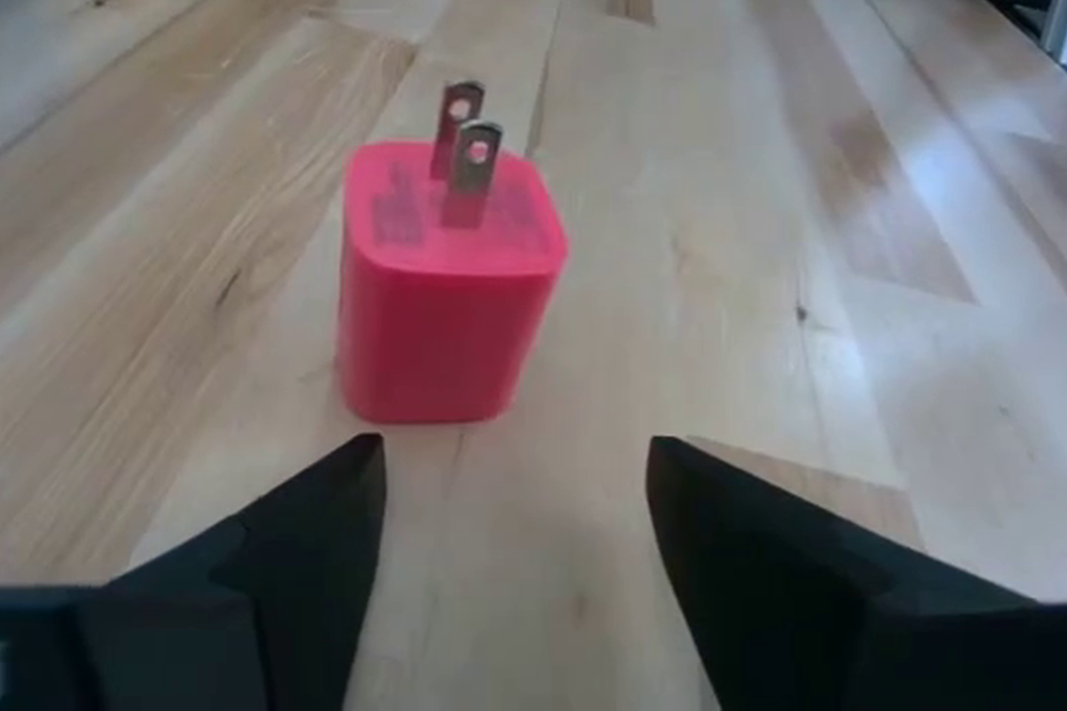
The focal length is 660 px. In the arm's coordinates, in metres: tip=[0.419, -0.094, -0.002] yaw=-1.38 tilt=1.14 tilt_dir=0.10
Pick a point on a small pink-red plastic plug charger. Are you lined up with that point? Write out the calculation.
Small pink-red plastic plug charger: pixel (449, 287)
Spot straight below the gripper: (508, 491)
Gap right in the picture ≈ -0.018 m
Gap up in the picture ≈ 0.009 m
Picture right, in the arm's axes = (cos(yaw), sin(yaw)) = (cos(-1.38), sin(-1.38)) = (0.190, -0.982)
Picture up, in the arm's axes = (-sin(yaw), cos(yaw)) = (0.982, 0.190)
Move = gap right * picture right + gap up * picture up = -0.018 * (0.190, -0.982) + 0.009 * (0.982, 0.190) = (0.005, 0.019) m
Goal = tip + move = (0.419, -0.094) + (0.005, 0.019) = (0.424, -0.075) m
Length of the move = sqrt(0.005^2 + 0.019^2) = 0.01965 m
Lined up (within 0.02 m)? 0.01965 < 0.02, so yes
